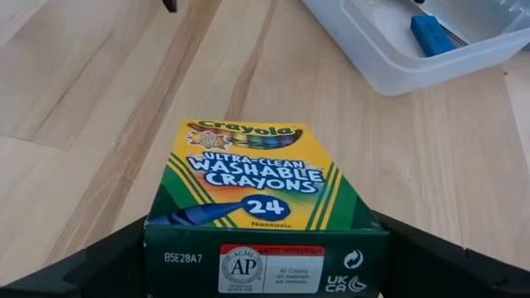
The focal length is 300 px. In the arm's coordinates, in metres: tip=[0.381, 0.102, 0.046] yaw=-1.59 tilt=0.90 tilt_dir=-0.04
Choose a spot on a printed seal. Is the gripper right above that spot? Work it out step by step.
Printed seal: at (242, 267)
Going straight down, the gripper lands at: (260, 221)
Error right in the picture: about -0.008 m
Error up in the picture: about -0.021 m
Picture right, in the arm's axes = (cos(yaw), sin(yaw)) = (cos(-1.59), sin(-1.59)) = (-0.019, -1.000)
Picture up, in the arm's axes = (-sin(yaw), cos(yaw)) = (1.000, -0.019)
Move = error right * picture right + error up * picture up = -0.008 * (-0.019, -1.000) + (-0.021) * (1.000, -0.019) = (-0.021, 0.008) m
Target = tip + move = (0.381, 0.102) + (-0.021, 0.008) = (0.360, 0.110) m
Length of the move = sqrt((-0.021)^2 + 0.008^2) = 0.022 m
Lined up (within 0.02 m)? 0.022 >= 0.02, so no
